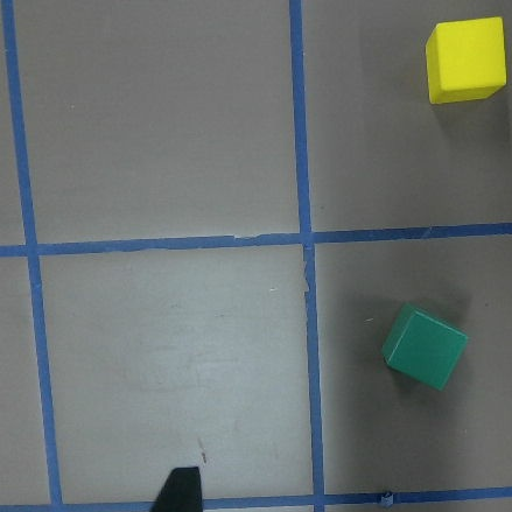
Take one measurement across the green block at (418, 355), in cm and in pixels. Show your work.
True size ≈ 5.5 cm
Edges: (408, 376), (438, 318)
Apparent size = sqrt((438 - 408)^2 + (376 - 318)^2) = 65 px
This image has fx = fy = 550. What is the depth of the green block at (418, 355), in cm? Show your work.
Distance = focal length * true size / apparent size = 550 * 5.5 / 65 = 46.5 cm
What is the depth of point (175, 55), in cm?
45.2
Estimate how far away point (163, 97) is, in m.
0.46
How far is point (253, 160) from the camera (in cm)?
46.7
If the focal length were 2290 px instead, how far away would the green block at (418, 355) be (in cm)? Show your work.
Distance = focal length * true size / apparent size = 2290 * 5.5 / 65 = 193.8 cm
